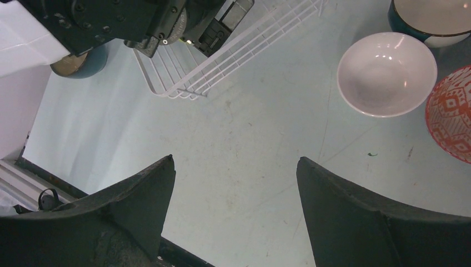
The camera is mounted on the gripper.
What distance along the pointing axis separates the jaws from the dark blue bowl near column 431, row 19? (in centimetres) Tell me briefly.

Estimated 24.4 centimeters.

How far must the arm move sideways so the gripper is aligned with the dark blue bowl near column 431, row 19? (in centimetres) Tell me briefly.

26.8 centimeters to the right, more or less.

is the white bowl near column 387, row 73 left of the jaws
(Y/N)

N.

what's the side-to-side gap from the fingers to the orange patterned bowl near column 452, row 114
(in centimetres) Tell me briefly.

27.7 centimeters to the right or so.

